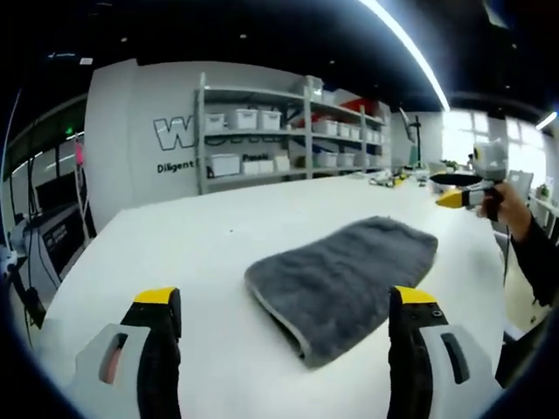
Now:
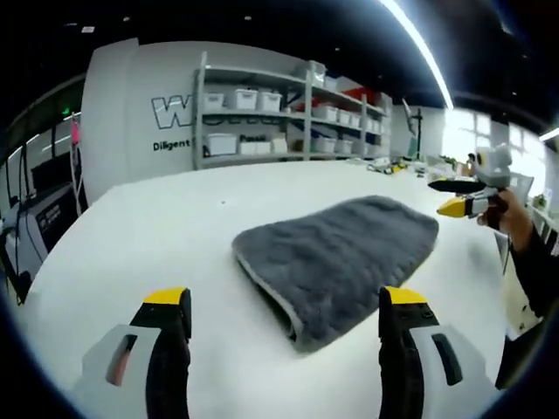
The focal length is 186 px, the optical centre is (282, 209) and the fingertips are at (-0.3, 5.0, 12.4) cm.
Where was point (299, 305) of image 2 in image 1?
[306, 329]
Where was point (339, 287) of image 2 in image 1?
[342, 311]
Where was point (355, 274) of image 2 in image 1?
[356, 298]
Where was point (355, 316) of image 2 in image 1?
[356, 336]
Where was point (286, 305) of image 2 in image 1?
[295, 330]
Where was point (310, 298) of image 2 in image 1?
[317, 322]
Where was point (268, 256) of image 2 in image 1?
[279, 285]
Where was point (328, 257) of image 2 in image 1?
[332, 285]
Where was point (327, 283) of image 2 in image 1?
[331, 308]
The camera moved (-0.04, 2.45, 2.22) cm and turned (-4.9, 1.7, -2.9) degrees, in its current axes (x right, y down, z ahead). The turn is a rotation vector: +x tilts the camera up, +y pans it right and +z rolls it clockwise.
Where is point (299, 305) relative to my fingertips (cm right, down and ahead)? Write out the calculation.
In image 1: (306, 329)
Lens distortion: too large to triangulate
Depth ≈ 13.7 cm
Right of the camera ≈ 1.4 cm
Down from the camera ≈ 7.9 cm
From the fingertips = (right, down, depth) − fingertips = (1.4, 7.9, 13.7) − (-0.3, 5.0, 12.4) = (1.7, 2.9, 1.3) cm
If I closed now, would that point be between the fingertips? no
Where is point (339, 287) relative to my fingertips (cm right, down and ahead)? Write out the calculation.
In image 1: (342, 311)
Lens distortion: too large to triangulate
Depth ≈ 16.1 cm
Right of the camera ≈ 5.4 cm
Down from the camera ≈ 7.5 cm
From the fingertips = (right, down, depth) − fingertips = (5.4, 7.5, 16.1) − (-0.3, 5.0, 12.4) = (5.7, 2.5, 3.7) cm
If I closed now, would that point be between the fingertips? no
